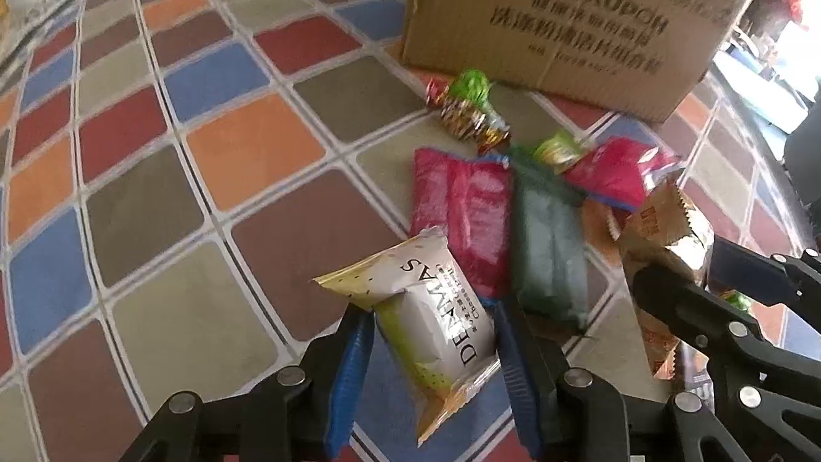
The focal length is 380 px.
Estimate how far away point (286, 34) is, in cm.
25.2
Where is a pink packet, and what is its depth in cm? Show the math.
Position in the image: (460, 196)
Edge pixels: (412, 222), (508, 224)
Apparent size = √((508 - 412)² + (224 - 222)²) = 96 px
Physical size ≈ 4.5 cm
Depth = focal length × physical size / apparent size = 380 × 4.5 / 96 = 17.8 cm
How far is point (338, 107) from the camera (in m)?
0.22
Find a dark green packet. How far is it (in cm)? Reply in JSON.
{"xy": [549, 282], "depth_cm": 15.7}
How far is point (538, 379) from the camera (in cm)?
8.0
